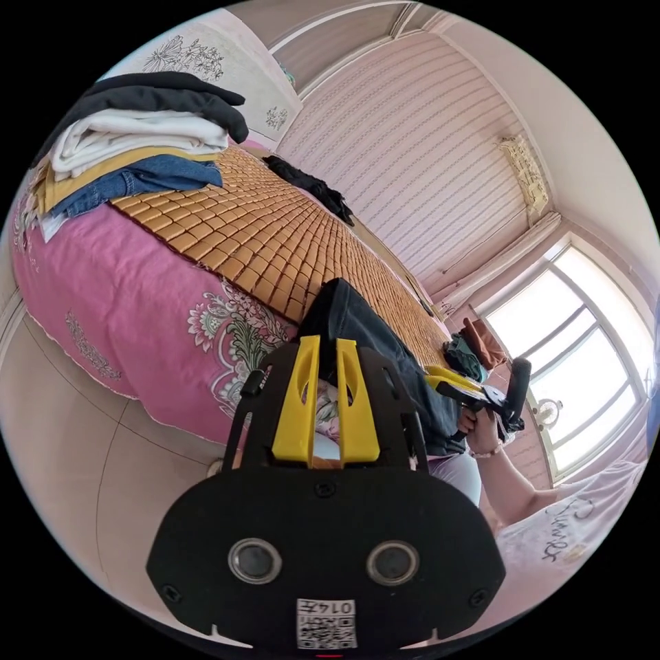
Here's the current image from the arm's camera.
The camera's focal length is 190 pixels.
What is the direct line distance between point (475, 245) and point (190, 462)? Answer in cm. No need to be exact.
approximately 381 cm
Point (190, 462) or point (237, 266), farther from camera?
point (190, 462)
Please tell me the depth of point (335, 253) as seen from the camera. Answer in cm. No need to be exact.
approximately 67 cm
